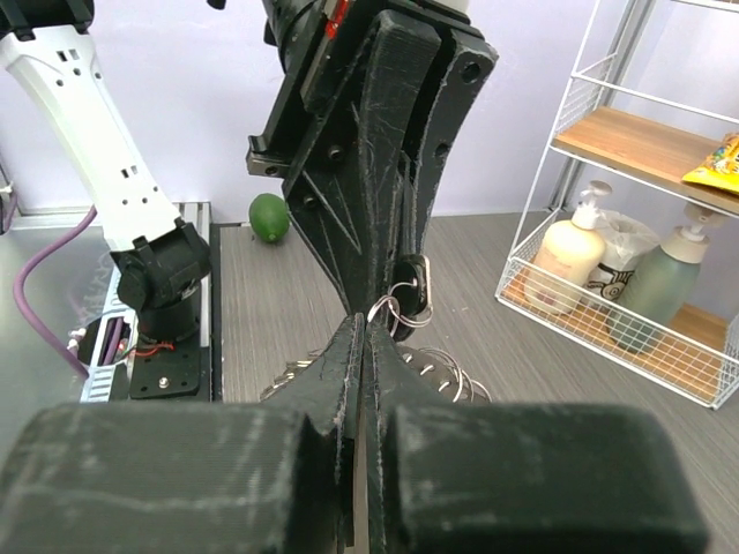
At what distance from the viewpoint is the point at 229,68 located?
26.03 inches

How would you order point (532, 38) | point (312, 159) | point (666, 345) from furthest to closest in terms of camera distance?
1. point (532, 38)
2. point (666, 345)
3. point (312, 159)

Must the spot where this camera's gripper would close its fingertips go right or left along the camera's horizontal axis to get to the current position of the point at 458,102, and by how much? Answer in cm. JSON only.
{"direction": "right", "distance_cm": 3.7}

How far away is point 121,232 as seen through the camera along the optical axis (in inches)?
16.85

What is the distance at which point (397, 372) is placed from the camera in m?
0.097

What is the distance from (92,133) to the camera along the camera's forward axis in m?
0.399

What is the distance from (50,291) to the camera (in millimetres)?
581

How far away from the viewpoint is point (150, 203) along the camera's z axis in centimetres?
44.2

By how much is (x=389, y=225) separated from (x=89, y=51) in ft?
1.237

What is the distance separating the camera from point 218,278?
2.099 ft

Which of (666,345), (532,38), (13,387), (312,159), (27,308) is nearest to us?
(312,159)

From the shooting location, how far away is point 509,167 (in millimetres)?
896

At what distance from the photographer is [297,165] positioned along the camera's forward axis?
0.200 meters

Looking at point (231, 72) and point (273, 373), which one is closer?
point (273, 373)

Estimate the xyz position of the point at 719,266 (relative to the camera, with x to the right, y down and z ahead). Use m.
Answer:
(0.517, -0.016, 0.663)

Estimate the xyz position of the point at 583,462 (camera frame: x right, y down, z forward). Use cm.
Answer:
(1.5, 1.3, 3.2)

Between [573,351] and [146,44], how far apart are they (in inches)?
28.21

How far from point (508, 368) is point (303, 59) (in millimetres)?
481

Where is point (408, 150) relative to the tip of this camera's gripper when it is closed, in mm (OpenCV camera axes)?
(18, -68, 32)

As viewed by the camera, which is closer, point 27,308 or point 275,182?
point 27,308

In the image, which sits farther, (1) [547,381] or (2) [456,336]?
(2) [456,336]

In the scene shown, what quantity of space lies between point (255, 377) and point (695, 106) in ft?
2.495

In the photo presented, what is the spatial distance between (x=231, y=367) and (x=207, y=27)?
0.467 m

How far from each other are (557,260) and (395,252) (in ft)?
1.532

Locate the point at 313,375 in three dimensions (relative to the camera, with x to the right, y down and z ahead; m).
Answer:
(-0.012, 0.021, 0.094)

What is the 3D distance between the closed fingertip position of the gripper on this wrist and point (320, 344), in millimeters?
423

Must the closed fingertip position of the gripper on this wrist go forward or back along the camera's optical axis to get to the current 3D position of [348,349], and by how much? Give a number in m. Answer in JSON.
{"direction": "back", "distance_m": 0.037}
